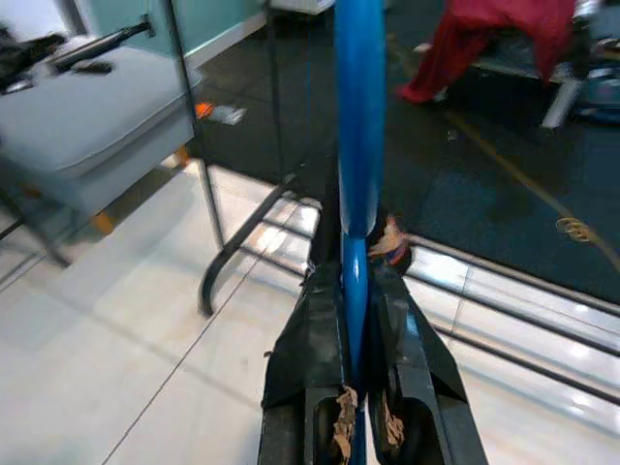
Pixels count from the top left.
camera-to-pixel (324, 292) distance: 8.1 cm
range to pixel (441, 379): 6.4 cm
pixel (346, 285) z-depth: 8.4 cm
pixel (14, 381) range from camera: 85.7 cm
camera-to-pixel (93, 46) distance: 109.0 cm
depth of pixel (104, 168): 94.3 cm
